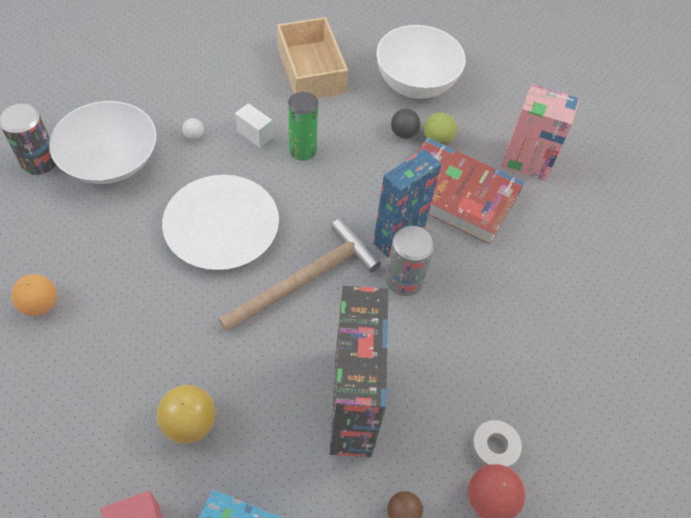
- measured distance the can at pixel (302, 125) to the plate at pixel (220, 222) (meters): 0.22
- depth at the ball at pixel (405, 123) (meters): 1.37
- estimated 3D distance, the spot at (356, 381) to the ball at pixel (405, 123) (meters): 0.62
